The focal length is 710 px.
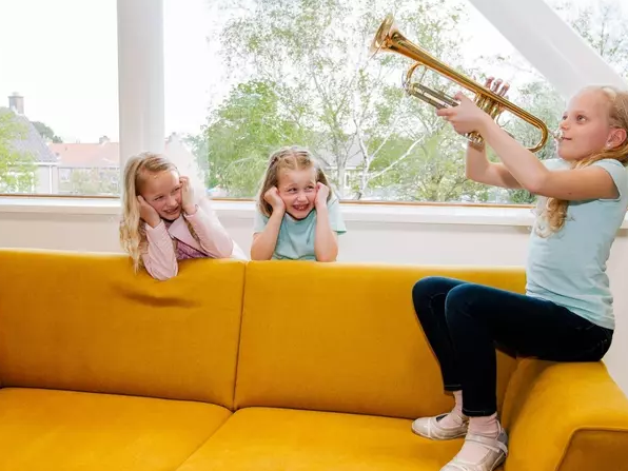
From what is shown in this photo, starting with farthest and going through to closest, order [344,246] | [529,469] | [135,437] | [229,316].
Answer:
1. [344,246]
2. [229,316]
3. [135,437]
4. [529,469]

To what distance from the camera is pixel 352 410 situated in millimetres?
2101

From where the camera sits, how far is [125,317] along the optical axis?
226 cm

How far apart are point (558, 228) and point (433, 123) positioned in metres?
1.59

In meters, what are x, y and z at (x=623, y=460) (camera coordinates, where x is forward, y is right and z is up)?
(1.42, 0.62, -0.46)

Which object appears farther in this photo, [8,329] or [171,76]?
[171,76]

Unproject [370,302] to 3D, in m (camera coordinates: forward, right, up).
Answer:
(2.13, 0.17, -0.20)

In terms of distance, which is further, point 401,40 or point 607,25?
point 607,25

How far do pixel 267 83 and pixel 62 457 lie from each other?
2210mm

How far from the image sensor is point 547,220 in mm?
1961

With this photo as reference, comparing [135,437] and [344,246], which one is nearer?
[135,437]

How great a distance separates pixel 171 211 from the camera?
244 cm

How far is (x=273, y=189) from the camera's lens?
2543mm

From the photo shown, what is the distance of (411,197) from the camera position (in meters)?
3.45

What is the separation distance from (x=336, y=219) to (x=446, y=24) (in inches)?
54.3

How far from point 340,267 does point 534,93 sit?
1687 millimetres

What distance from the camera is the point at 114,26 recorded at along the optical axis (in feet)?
11.9

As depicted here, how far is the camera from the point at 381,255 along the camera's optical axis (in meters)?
3.22

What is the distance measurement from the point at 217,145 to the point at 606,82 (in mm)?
1812

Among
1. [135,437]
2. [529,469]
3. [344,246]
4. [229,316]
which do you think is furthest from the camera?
[344,246]

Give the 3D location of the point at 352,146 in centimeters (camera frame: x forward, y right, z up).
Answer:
(349, 19, 44)

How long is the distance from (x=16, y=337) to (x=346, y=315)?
1091 millimetres

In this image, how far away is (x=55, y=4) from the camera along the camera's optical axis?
366 centimetres
